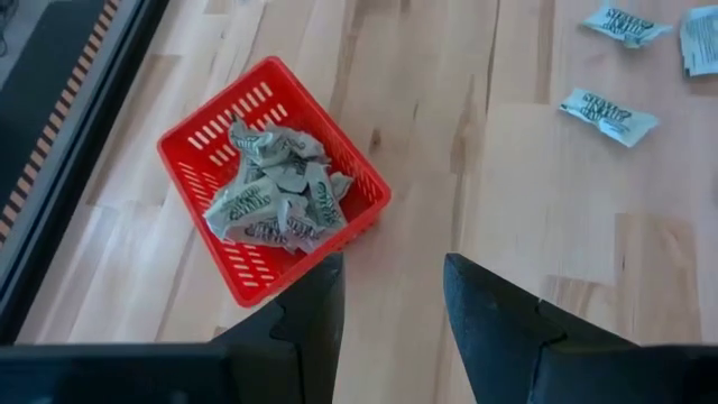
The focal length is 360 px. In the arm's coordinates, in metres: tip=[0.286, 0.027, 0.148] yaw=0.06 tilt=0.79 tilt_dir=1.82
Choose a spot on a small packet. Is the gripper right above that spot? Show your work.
Small packet: at (624, 124)
Spot straight below the gripper: (420, 322)
Gap right in the picture ≈ 0.145 m
Gap up in the picture ≈ 0.120 m
Picture right, in the arm's axes = (cos(yaw), sin(yaw)) = (cos(0.06), sin(0.06)) = (0.998, 0.060)
Picture up, in the arm's axes = (-sin(yaw), cos(yaw)) = (-0.060, 0.998)
Move = gap right * picture right + gap up * picture up = 0.145 * (0.998, 0.060) + 0.120 * (-0.060, 0.998) = (0.138, 0.128) m
Target = tip + move = (0.286, 0.027) + (0.138, 0.128) = (0.424, 0.155) m
Distance to move = sqrt(0.138^2 + 0.128^2) = 0.188 m
Lined up (within 0.02 m)? 0.188 >= 0.02, so no
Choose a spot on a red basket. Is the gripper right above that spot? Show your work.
Red basket: at (267, 97)
Spot straight below the gripper: (420, 322)
Gap right in the picture ≈ -0.107 m
Gap up in the picture ≈ 0.169 m
Picture right, in the arm's axes = (cos(yaw), sin(yaw)) = (cos(0.06), sin(0.06)) = (0.998, 0.060)
Picture up, in the arm's axes = (-sin(yaw), cos(yaw)) = (-0.060, 0.998)
Move = gap right * picture right + gap up * picture up = -0.107 * (0.998, 0.060) + 0.169 * (-0.060, 0.998) = (-0.117, 0.162) m
Target = tip + move = (0.286, 0.027) + (-0.117, 0.162) = (0.169, 0.189) m
Distance to move = sqrt((-0.117)^2 + 0.162^2) = 0.200 m
Lined up (within 0.02 m)? 0.200 >= 0.02, so no
